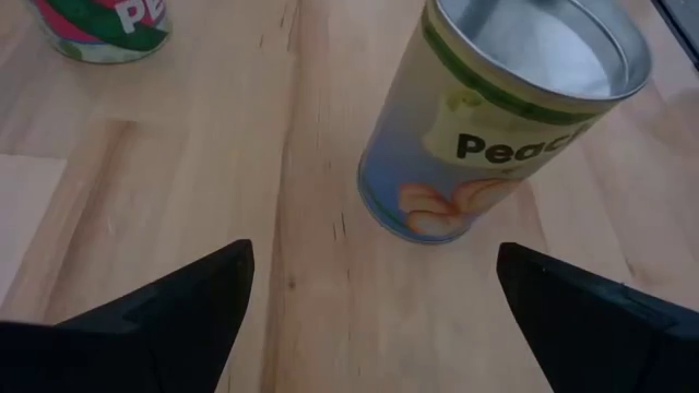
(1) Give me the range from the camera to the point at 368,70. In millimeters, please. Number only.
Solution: 222
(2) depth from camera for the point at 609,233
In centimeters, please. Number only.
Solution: 19.8
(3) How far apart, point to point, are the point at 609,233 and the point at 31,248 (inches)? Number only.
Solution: 11.0
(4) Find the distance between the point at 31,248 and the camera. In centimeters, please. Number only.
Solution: 13.8
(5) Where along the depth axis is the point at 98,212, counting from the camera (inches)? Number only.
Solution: 5.9
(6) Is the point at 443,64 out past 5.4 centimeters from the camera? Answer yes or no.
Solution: Yes.
